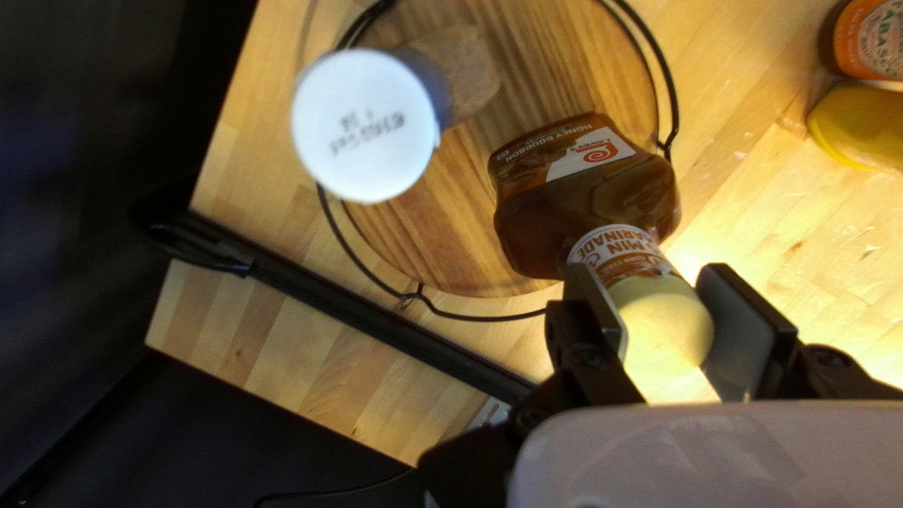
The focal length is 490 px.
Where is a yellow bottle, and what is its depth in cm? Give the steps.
Pixel: (857, 115)
Endpoints: (853, 166), (860, 82)
Apparent size = √((860 − 853)² + (166 − 82)²) = 84 px
Physical size ≈ 5.3 cm
Distance from the camera = focal length × physical size ÷ apparent size = 490 × 5.3 ÷ 84 = 30.9 cm
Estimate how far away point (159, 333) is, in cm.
46.4
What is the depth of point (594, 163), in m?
0.22
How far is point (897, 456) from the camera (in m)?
0.07
